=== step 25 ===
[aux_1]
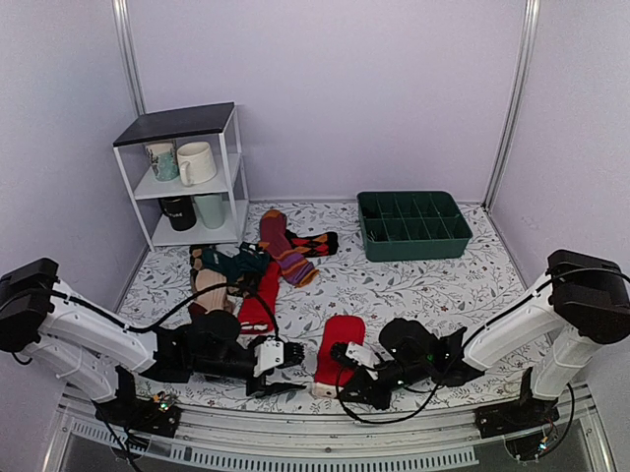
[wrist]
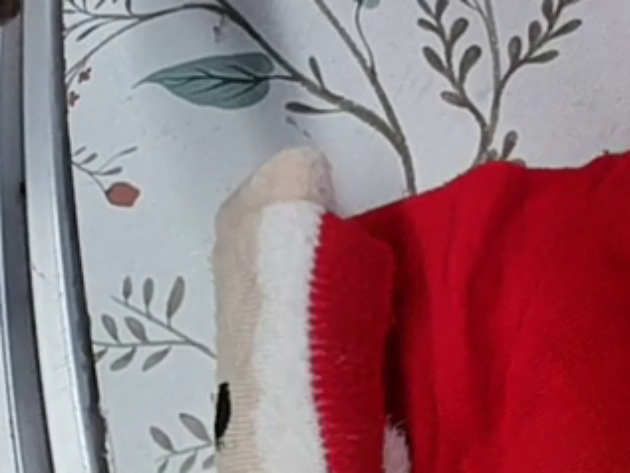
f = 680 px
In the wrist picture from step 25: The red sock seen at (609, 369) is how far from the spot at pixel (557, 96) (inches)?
2 inches

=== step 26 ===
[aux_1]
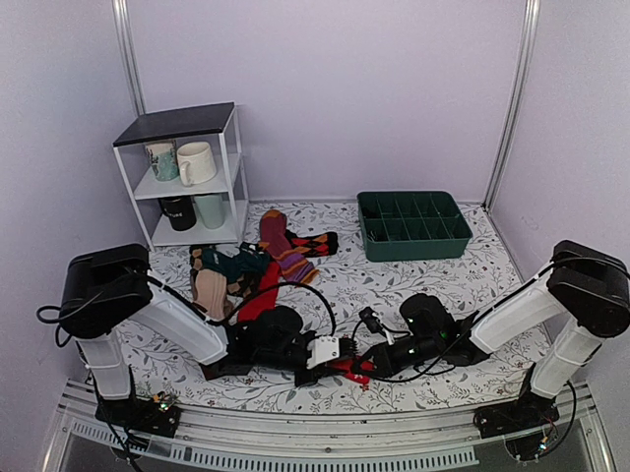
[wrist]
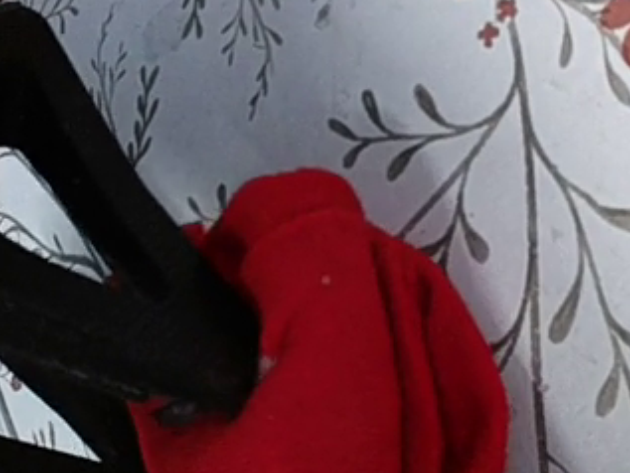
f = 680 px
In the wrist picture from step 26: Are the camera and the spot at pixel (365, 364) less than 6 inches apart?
yes

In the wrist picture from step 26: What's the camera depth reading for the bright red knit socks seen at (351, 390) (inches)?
3 inches

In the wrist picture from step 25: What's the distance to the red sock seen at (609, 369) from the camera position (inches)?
3 inches

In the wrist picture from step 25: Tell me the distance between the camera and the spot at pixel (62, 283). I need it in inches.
5 inches

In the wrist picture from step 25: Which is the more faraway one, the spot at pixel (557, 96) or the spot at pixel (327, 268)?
the spot at pixel (557, 96)

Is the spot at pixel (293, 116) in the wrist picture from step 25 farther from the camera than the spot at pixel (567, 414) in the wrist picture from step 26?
yes

